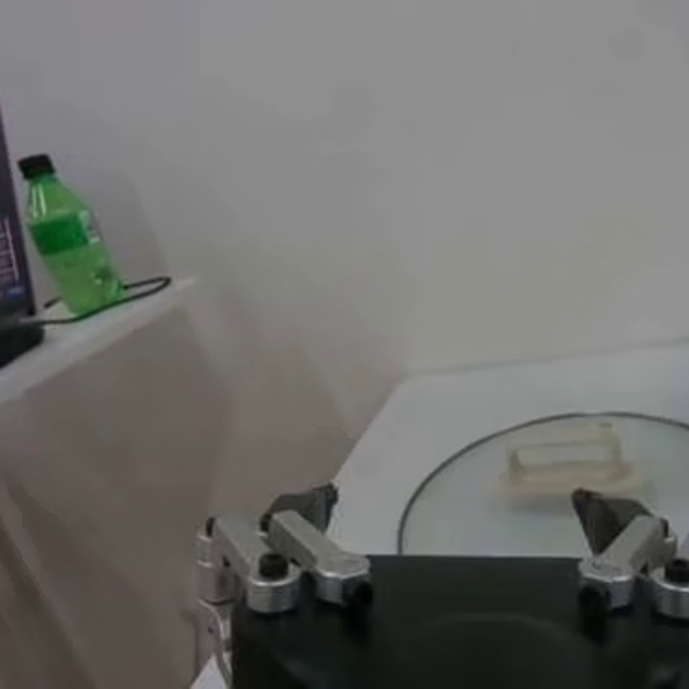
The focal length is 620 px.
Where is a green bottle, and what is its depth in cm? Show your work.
Location: (60, 218)
Endpoints: (31, 155), (98, 307)
Apparent size = √((98 − 31)² + (307 − 155)²) = 166 px
Physical size ≈ 16.5 cm
Depth = focal length × physical size ÷ apparent size = 620 × 16.5 ÷ 166 = 61.6 cm
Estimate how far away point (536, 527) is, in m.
0.48
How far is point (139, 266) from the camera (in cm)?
88.3
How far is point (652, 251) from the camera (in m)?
0.68
